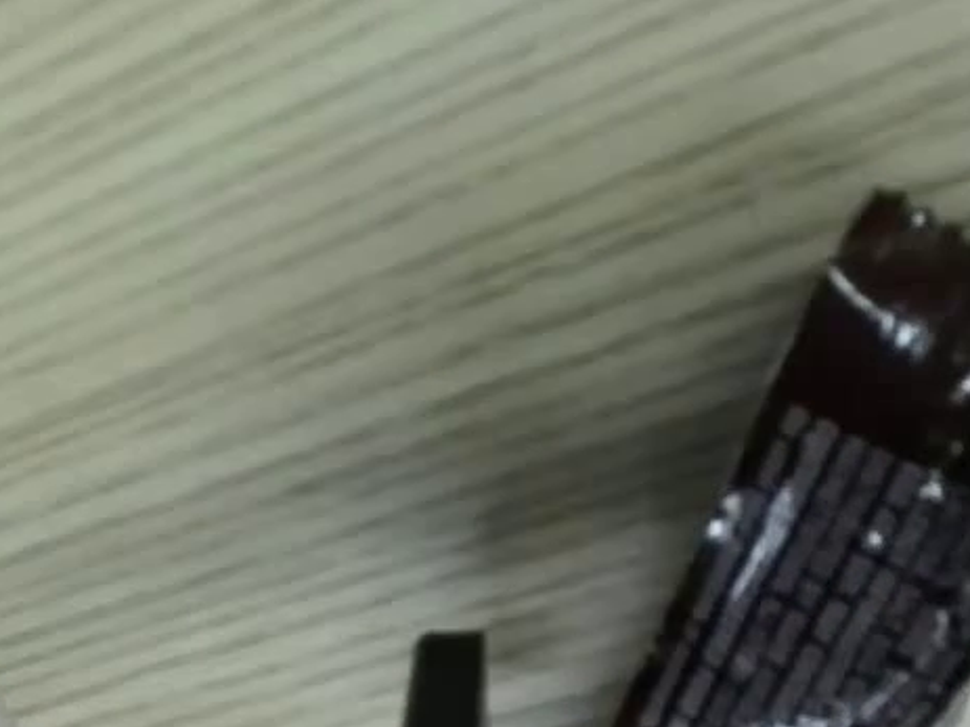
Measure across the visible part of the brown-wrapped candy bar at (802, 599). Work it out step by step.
Real size ~ 2.8 cm
Endpoints: (696, 546), (969, 683)
Apparent size = sqrt((969 - 696)**2 + (683 - 546)**2) = 305 px
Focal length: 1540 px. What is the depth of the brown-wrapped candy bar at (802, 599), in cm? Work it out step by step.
Depth = focal length * real size / apparent size = 1540 * 2.8 / 305 = 14.1 cm
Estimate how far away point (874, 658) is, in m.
0.142
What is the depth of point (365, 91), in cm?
15.1
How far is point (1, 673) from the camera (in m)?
0.191
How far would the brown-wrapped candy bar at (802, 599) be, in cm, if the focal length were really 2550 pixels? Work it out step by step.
Depth = focal length * real size / apparent size = 2550 * 2.8 / 305 = 23.4 cm
